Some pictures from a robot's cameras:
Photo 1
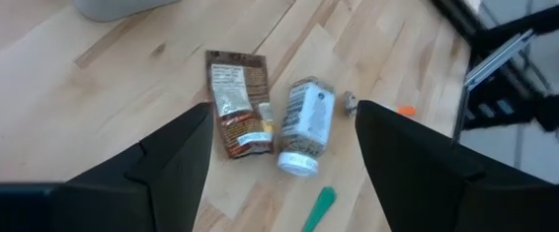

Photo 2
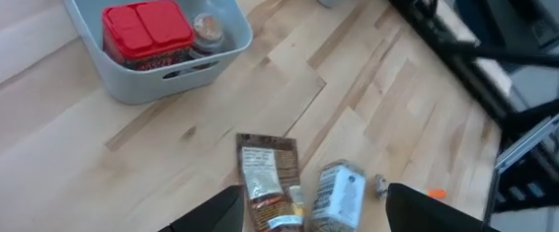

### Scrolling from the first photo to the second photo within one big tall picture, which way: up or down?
up

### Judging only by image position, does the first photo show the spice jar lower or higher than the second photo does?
higher

